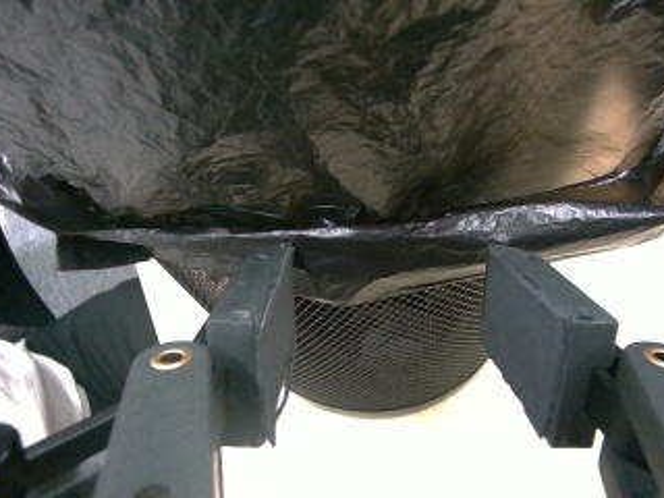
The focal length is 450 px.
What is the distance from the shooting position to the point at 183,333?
34.4 centimetres

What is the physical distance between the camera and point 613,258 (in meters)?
0.318

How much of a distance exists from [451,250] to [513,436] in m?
0.195

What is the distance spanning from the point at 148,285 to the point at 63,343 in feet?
0.438

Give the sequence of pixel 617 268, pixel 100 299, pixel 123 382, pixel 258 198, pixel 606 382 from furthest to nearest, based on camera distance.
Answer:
pixel 100 299
pixel 123 382
pixel 617 268
pixel 258 198
pixel 606 382

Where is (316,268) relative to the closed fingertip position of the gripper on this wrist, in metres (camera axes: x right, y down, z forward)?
(-0.017, -0.001, 0.005)

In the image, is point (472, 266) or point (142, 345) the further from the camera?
point (142, 345)

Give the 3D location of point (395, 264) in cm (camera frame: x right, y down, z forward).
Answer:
(1.9, 0.5, 13.1)

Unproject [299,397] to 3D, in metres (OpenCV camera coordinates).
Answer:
(-0.021, 0.097, 0.295)

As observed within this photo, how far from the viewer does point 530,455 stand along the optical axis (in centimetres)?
25.4

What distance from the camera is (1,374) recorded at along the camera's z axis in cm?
31.4

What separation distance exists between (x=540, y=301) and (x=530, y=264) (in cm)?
1.5

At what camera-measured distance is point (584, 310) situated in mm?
69

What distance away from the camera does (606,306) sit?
11.78 inches

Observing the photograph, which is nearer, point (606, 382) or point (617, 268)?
point (606, 382)

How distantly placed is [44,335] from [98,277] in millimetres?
848

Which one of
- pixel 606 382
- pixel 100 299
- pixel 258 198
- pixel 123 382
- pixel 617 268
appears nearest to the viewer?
pixel 606 382

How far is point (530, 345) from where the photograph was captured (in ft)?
0.257

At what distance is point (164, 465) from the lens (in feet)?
0.162

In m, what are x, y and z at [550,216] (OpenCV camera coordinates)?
(0.057, -0.008, 0.115)

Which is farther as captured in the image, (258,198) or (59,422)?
(59,422)

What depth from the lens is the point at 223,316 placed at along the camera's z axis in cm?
7.2

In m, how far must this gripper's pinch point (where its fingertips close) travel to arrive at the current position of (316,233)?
0.020

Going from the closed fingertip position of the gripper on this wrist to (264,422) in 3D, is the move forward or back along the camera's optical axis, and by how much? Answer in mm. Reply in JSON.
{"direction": "back", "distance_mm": 37}

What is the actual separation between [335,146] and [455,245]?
0.042m

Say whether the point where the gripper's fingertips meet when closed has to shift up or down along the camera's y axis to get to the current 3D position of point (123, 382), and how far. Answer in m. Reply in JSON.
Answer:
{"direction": "down", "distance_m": 0.112}

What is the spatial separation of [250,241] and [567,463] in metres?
0.239
